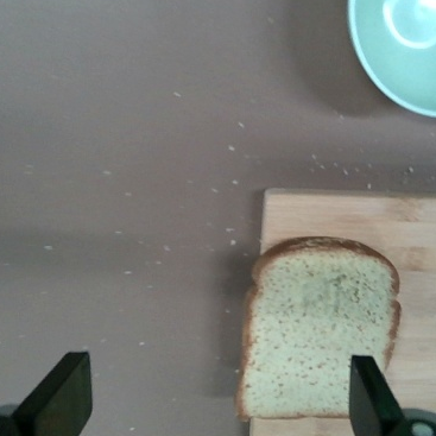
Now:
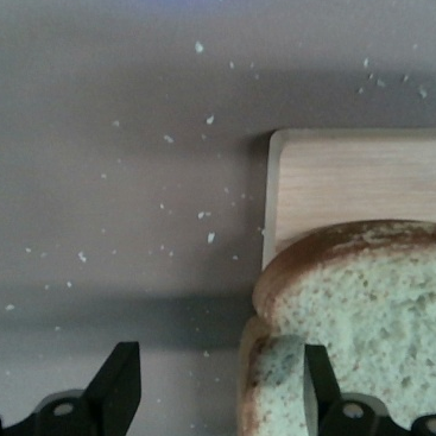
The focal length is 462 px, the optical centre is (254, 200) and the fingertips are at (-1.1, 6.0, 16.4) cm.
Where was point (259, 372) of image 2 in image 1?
[252, 311]
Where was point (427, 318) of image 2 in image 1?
[343, 290]
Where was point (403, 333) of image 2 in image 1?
[330, 297]
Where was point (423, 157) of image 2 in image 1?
[341, 204]
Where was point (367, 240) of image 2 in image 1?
[307, 244]
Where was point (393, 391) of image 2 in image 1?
[326, 332]
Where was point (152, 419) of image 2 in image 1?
[194, 350]
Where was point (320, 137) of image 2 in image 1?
[288, 192]
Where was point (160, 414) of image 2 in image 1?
[199, 347]
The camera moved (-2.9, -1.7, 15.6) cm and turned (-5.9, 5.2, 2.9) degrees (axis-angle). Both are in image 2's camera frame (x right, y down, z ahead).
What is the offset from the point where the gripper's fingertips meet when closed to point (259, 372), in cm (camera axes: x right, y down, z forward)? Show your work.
In image 1: (252, 311)
Lens distortion: small
Corrected for the turn = (252, 311) rotated by (5.9, -5.2, -2.9) degrees = (215, 263)
Parallax in y = 263 - 372 = -109 px
Pixels from centre = 263 - 200 = 63 px
Depth = (focal length × move down - pixels from centre × move ahead) / parallax = (462 × (-1.7) - 63 × 15.6) / (-109) = (-785.4 - 982.8) / (-109) = -1768.2 / (-109) = 16.2 cm
Right of the camera = (x - centre x) × depth / focal length = (259 - 254) × 16.2 / 462 = 0.2 cm
Down from the camera = (y - centre y) × depth / focal length = (372 - 200) × 16.2 / 462 = 6.0 cm
Offset = (right, down, depth) - fingertips = (0.2, 6.0, 16.2) - (-1.1, 6.0, 16.4) = (1.3, 0.0, -0.2) cm
Would closing now pinch that exact spot? yes
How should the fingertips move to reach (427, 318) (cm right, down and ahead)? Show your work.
In image 1: (343, 290)
Lens distortion: small
Corrected for the turn = (343, 290) rotated by (5.9, -5.2, -2.9) degrees = (302, 237)
Parallax in x = 302 - 427 = -125 px
Pixels from centre = 302 - 254 = 48 px
Depth = (focal length × move right - pixels from centre × move ahead) / parallax = (462 × (-2.9) - 48 × 15.6) / (-125) = (-1339.8 - 748.8) / (-125) = -2088.6 / (-125) = 16.7 cm
Right of the camera = (x - centre x) × depth / focal length = (427 - 254) × 16.7 / 462 = 6.3 cm
Down from the camera = (y - centre y) × depth / focal length = (318 - 200) × 16.7 / 462 = 4.3 cm
Offset = (right, down, depth) - fingertips = (6.3, 4.3, 16.7) - (-1.1, 6.0, 16.4) = (7.4, -1.7, 0.3) cm
Would closing now pinch that exact spot? no
